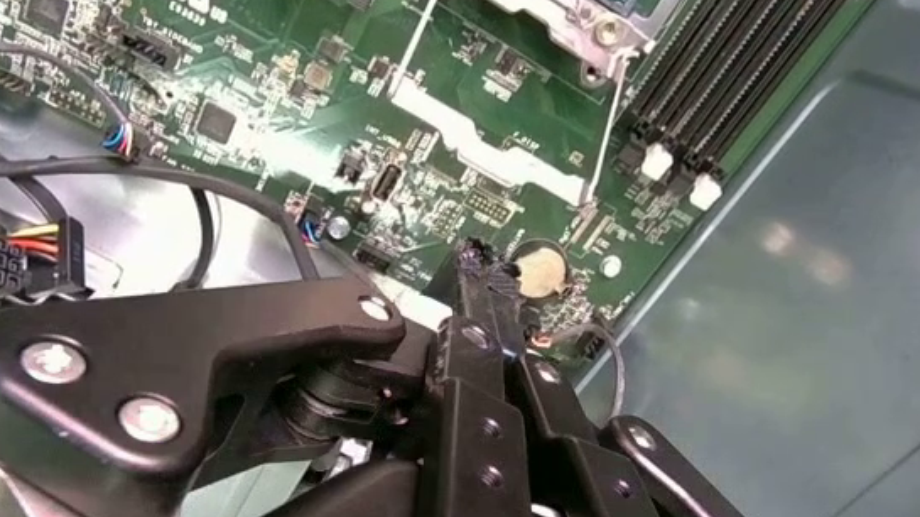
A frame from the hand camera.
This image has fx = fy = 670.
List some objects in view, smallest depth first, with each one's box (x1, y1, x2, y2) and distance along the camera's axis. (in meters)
1. black cable connector: [22, 216, 93, 299]; 0.202 m
2. black cable: [172, 188, 214, 291]; 0.250 m
3. black cable: [550, 323, 626, 421]; 0.257 m

